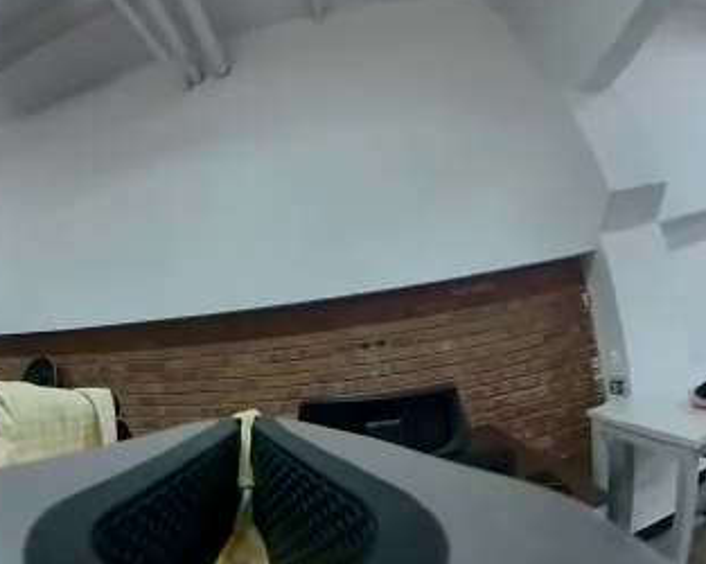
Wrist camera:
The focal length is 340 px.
What is the true 3D distance from the spot at x=265, y=321 to the spot at x=355, y=134 (m)?
Answer: Roughly 1.01 m.
Quick check: how far is the spot at x=64, y=1 from the spot at x=98, y=7 (m)?
Answer: Straight line: 0.20 m.
How far off is the spot at x=371, y=339 from the spot at x=285, y=219 (m)?
Answer: Straight line: 0.67 m.
